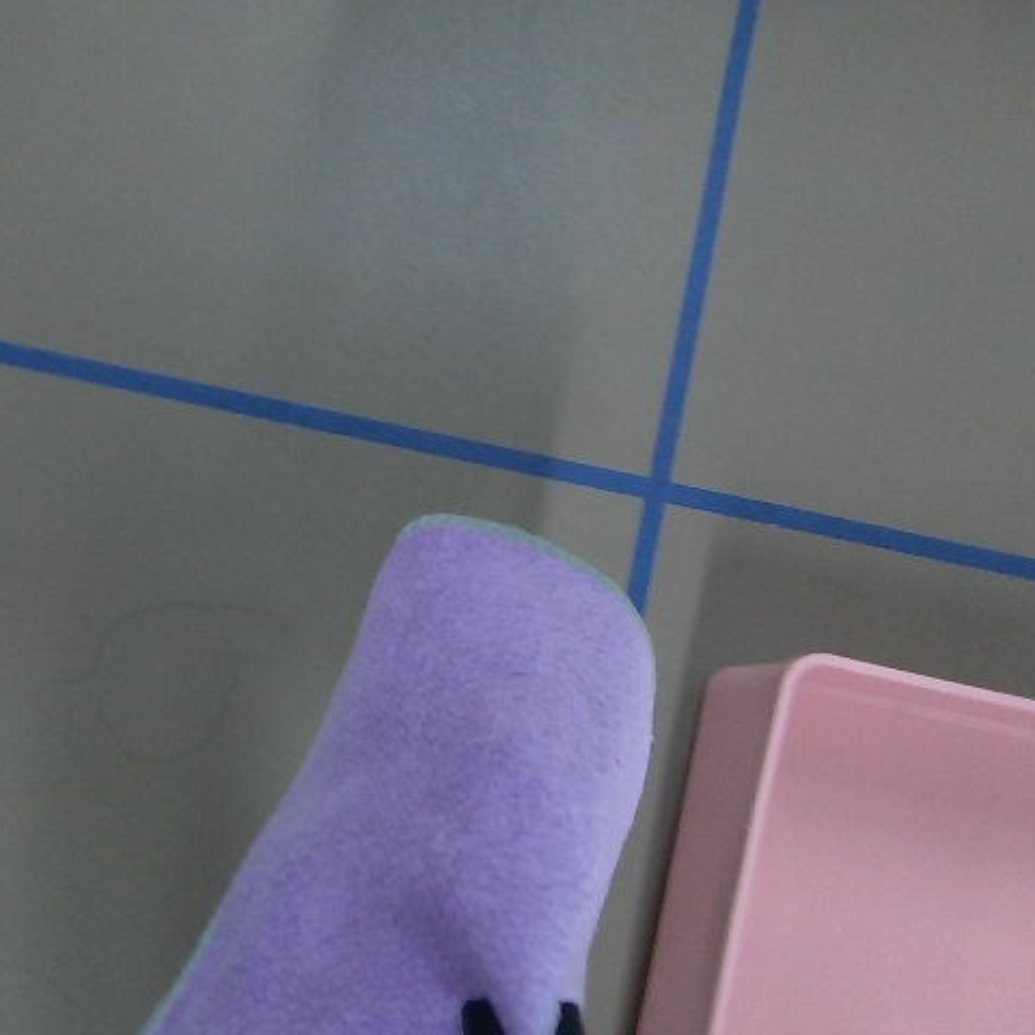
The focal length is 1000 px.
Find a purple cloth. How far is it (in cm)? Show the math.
Location: (428, 872)
Edges: (304, 765), (597, 916)
Size in pixels = √((597 - 304)² + (916 - 765)²) = 330 px
Actual size ≈ 7.6 cm
Depth = focal length · actual size / size in pixels = 1000 · 7.6 / 330 = 23.0 cm
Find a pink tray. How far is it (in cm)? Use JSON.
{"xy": [898, 863], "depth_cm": 44.8}
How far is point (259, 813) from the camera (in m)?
0.432
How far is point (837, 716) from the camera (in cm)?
45.2
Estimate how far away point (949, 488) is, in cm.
46.8
